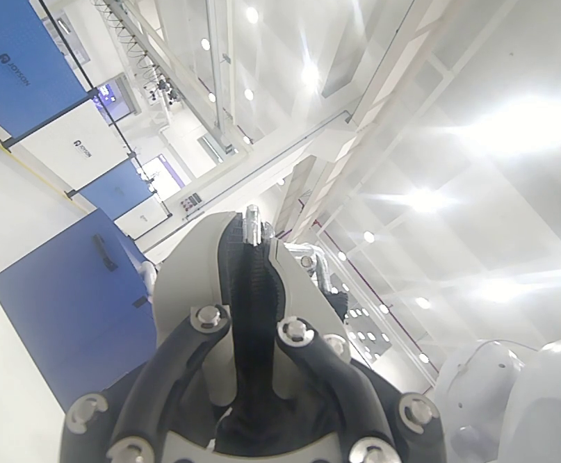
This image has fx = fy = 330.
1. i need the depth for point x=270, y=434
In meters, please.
0.11 m.
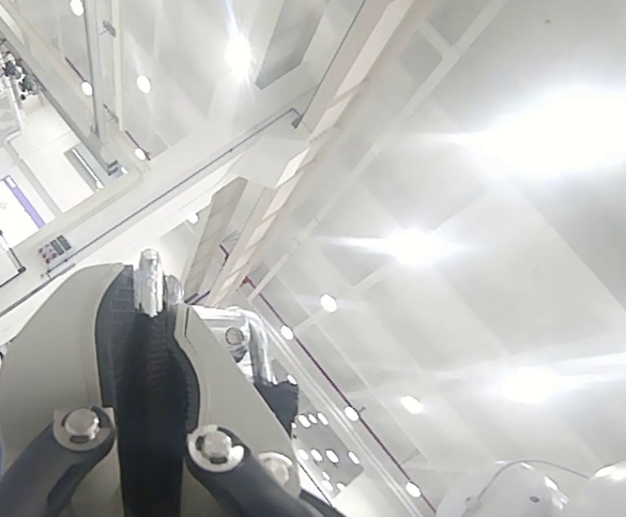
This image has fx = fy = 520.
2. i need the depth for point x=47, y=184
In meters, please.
5.91 m.
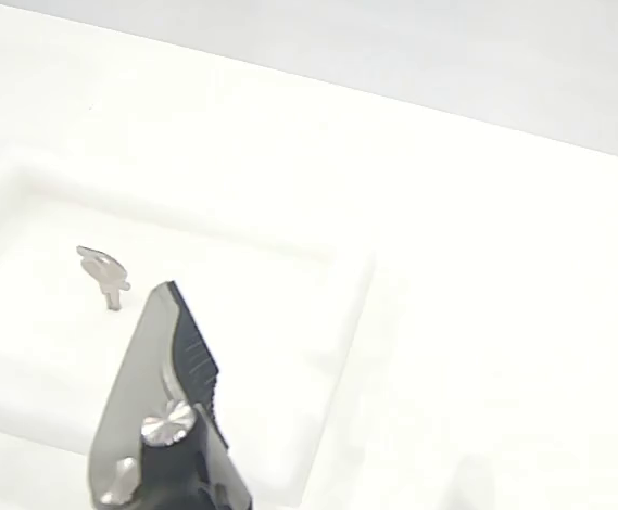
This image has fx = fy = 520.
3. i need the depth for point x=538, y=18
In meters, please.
1.53 m.
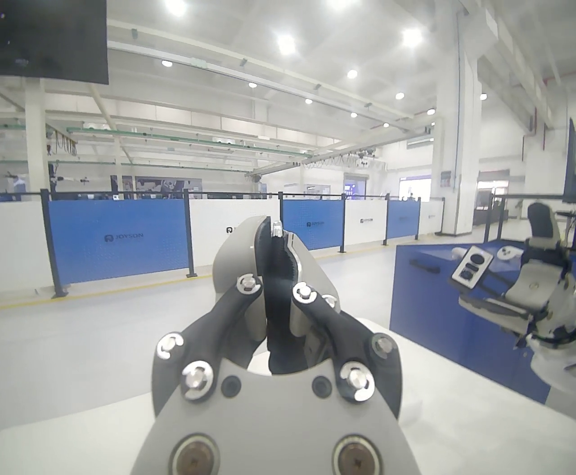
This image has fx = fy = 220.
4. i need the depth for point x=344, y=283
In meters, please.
2.85 m.
